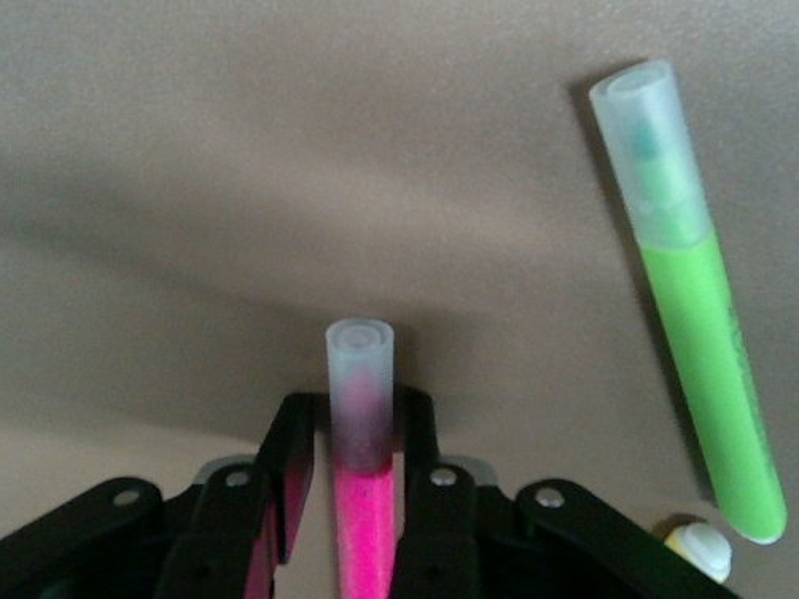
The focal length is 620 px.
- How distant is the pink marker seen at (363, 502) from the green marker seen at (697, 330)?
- roughly 9.0 centimeters
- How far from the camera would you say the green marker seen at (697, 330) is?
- roughly 13.6 centimeters
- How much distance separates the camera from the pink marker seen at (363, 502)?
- roughly 15.4 centimeters
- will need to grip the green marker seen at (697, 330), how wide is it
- roughly 1.5 centimeters
